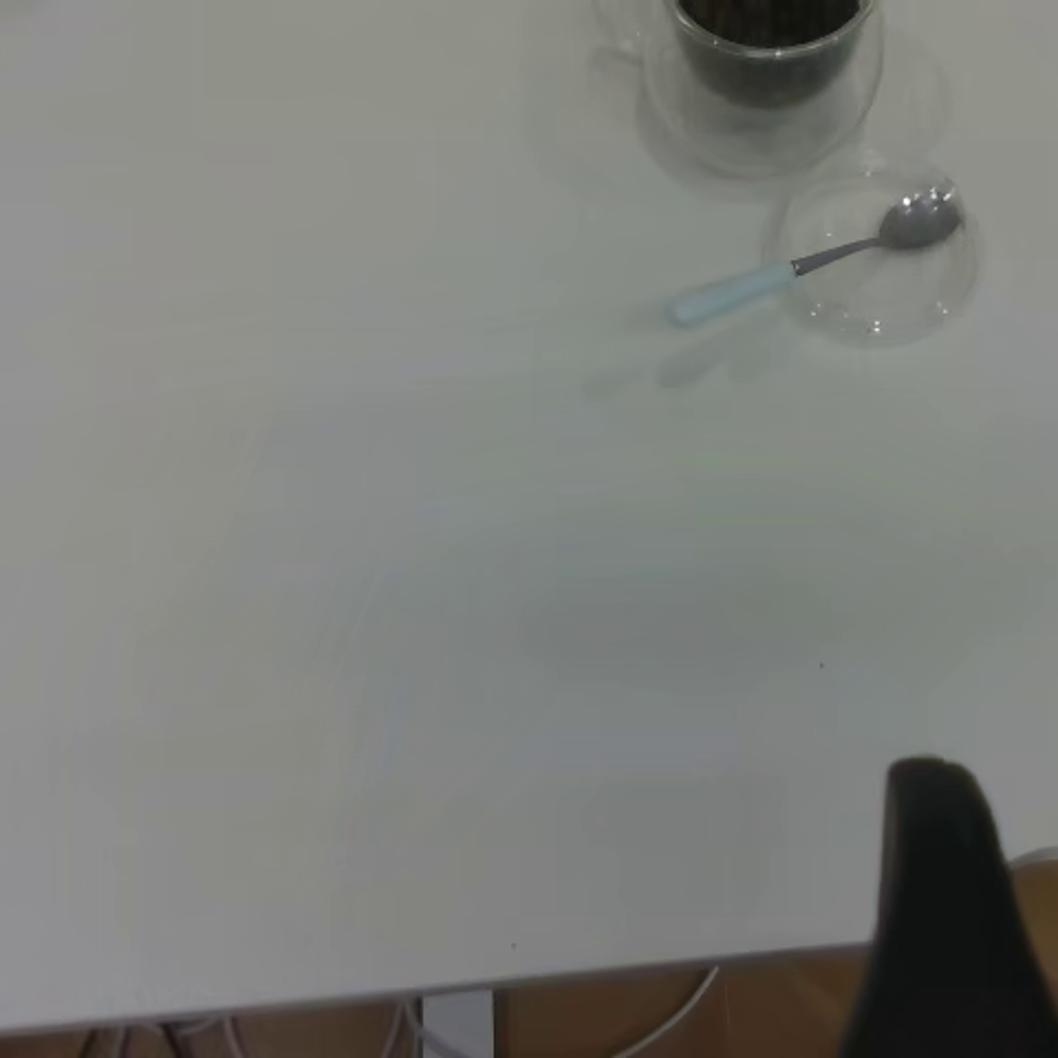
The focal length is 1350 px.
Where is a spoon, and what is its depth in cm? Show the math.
Pixel: (920, 221)
Endpoints: (668, 305), (958, 208)
Size in the image = √((958 - 668)² + (305 - 208)²) = 306 px
True size ≈ 13.1 cm
Depth = focal length × true size / size in the image = 1350 × 13.1 / 306 = 57.8 cm
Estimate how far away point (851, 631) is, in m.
0.497
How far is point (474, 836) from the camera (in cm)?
46.6
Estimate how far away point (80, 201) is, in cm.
57.9
